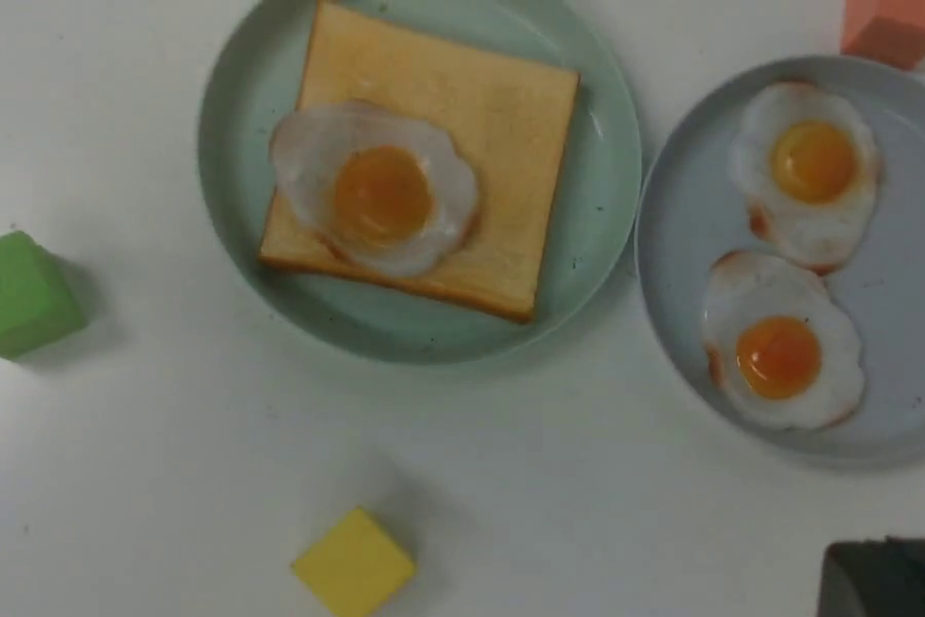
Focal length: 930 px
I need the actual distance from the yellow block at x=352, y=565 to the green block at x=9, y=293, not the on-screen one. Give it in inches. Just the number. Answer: 6.4
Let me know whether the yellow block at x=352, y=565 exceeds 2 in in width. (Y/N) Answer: N
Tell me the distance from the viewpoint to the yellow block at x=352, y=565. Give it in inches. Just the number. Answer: 14.0
